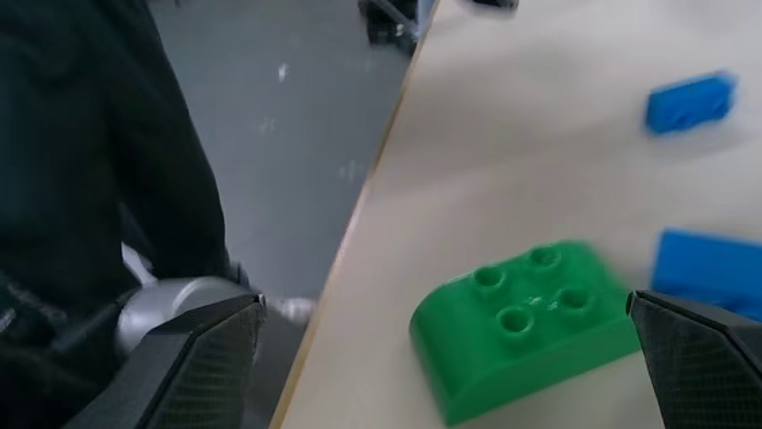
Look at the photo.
> Scanning the image column by column from right to left, which do you reach first, the small blue block near (x=733, y=274) or the green block near (x=534, y=320)?
[A] the small blue block [B] the green block
[A] the small blue block
> Assuming x increases rightward, does the green block near (x=534, y=320) have a smaller x-coordinate than the image's centre pixel?
[A] no [B] yes
[A] no
> If a marble started at the small blue block near (x=733, y=274) and rolled straight toward the left edge of the photo, would it cross the photo's centre line?
[A] no [B] yes
[B] yes
